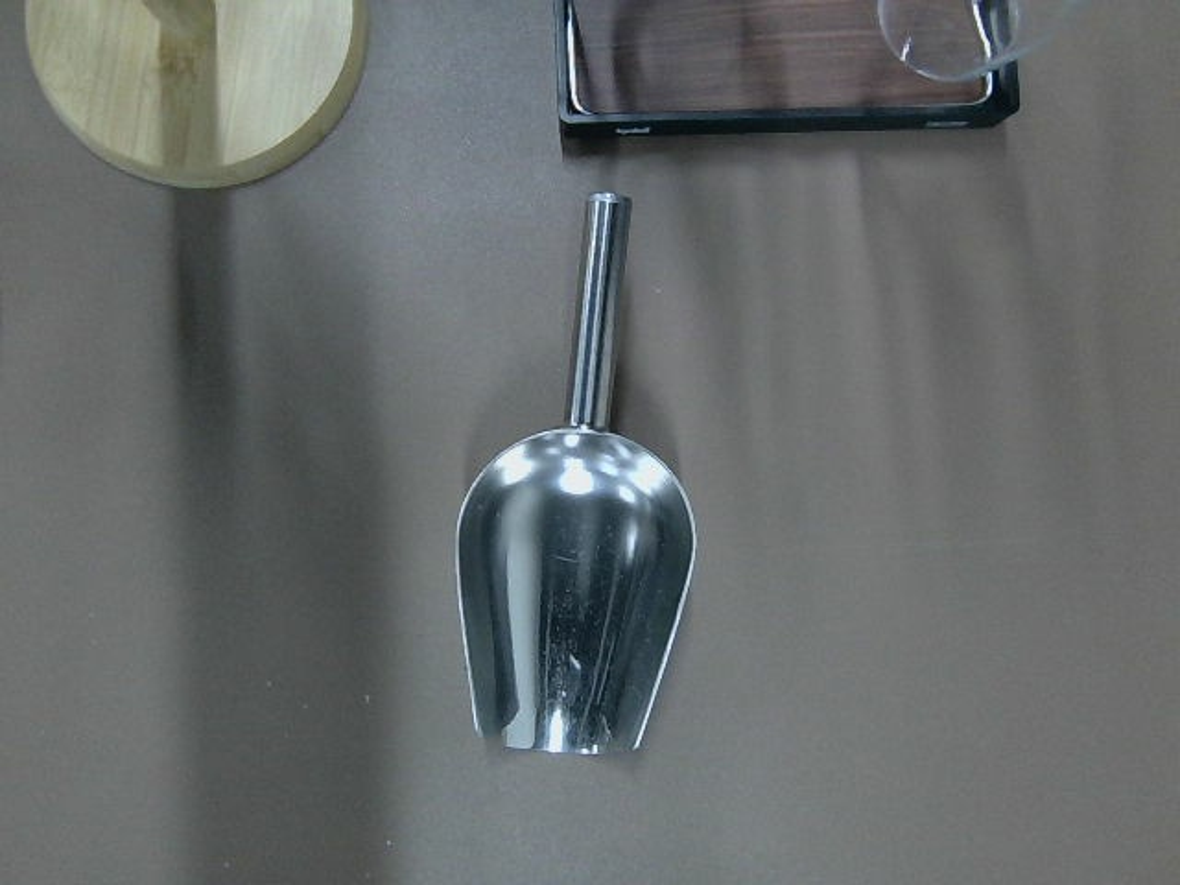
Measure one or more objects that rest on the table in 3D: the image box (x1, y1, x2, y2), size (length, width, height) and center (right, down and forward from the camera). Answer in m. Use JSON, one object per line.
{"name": "metal scoop", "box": [457, 194, 695, 754], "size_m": [0.226, 0.093, 0.055], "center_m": [-0.008, 0.019, 0.359]}

